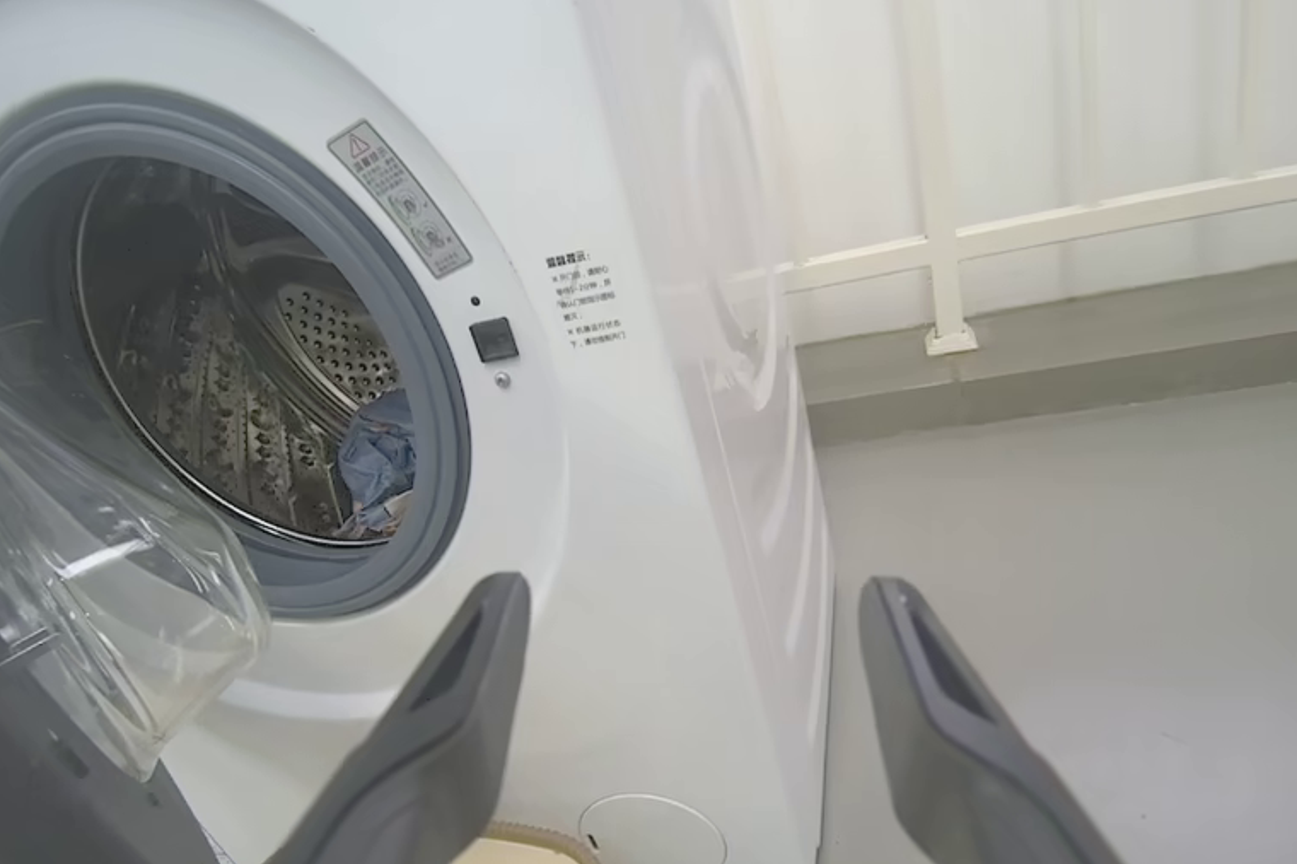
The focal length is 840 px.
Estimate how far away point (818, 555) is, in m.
0.754
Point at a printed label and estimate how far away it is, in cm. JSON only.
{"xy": [355, 145], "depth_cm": 38.9}
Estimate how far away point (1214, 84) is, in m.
0.961
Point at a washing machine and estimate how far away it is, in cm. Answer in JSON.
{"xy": [45, 57], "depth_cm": 39.5}
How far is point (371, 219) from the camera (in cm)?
41.0
